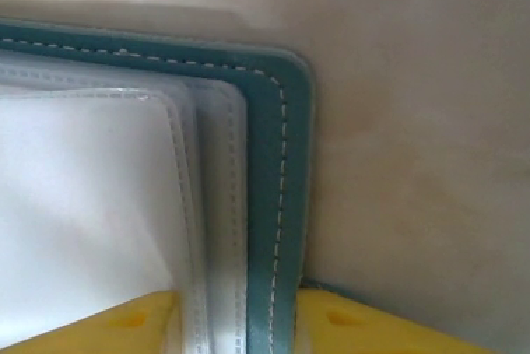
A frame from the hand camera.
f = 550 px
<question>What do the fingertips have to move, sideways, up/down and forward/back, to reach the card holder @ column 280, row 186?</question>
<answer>right: 0.2 in / up: 1.1 in / back: 0.0 in</answer>
